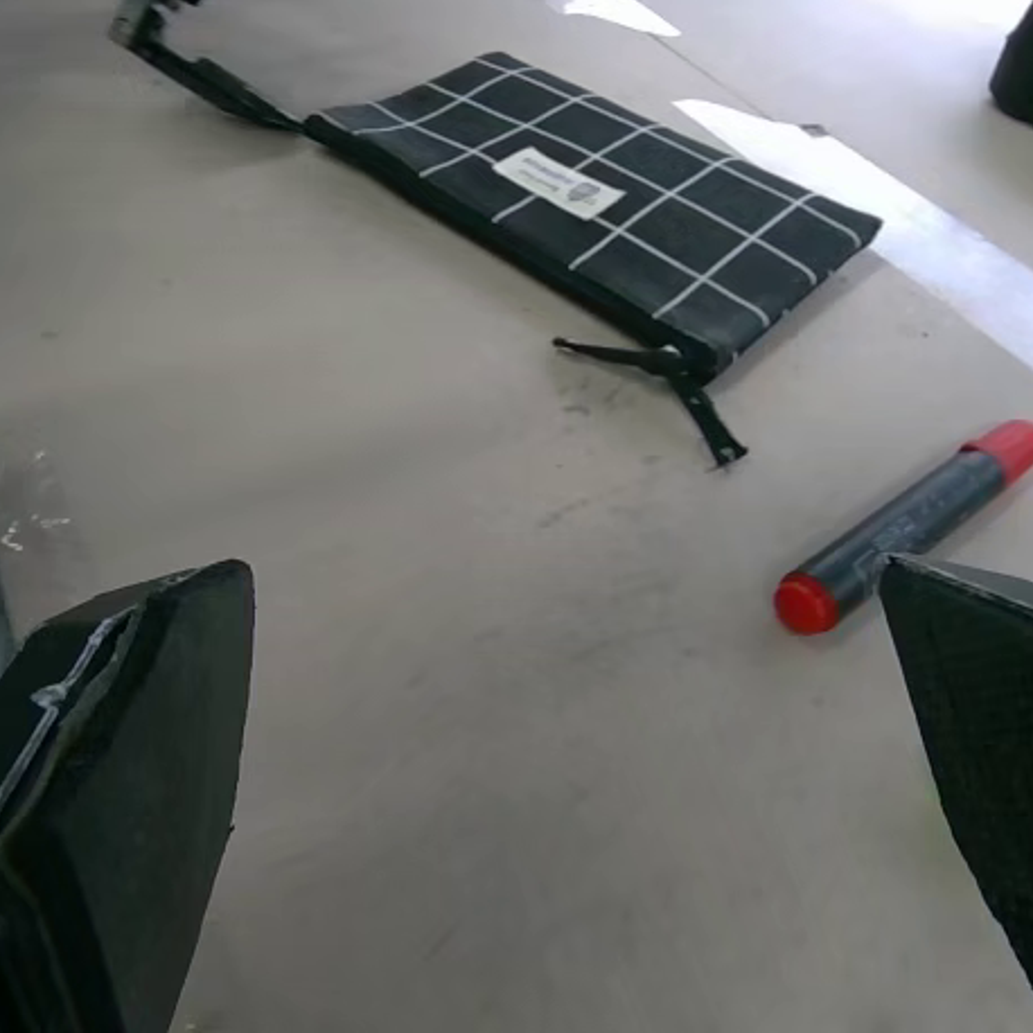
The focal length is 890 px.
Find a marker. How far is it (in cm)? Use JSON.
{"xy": [903, 528], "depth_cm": 23.6}
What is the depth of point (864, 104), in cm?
41.0
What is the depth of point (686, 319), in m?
0.29
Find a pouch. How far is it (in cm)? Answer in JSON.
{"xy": [596, 188], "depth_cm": 34.4}
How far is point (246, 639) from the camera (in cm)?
9.9
